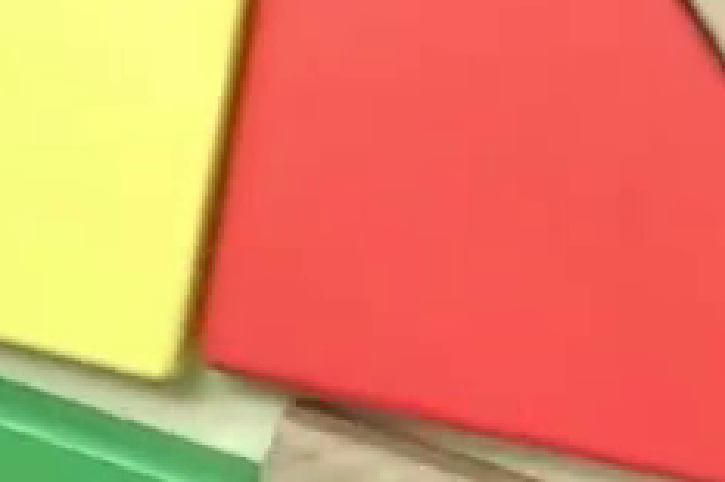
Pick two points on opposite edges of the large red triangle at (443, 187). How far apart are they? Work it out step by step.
True size ≈ 4.7 cm
Endpoints: (206, 332), (702, 30)
Apparent size = √((702 − 206)² + (332 − 30)²) = 581 px
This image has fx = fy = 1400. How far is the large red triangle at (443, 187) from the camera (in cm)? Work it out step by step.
Distance = focal length × true size / apparent size = 1400 × 4.7 / 581 = 11.3 cm
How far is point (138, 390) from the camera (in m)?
0.129
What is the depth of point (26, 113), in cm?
11.7
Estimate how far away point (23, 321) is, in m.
0.120
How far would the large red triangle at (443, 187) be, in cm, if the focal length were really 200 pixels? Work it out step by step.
Distance = focal length × true size / apparent size = 200 × 4.7 / 581 = 1.6 cm
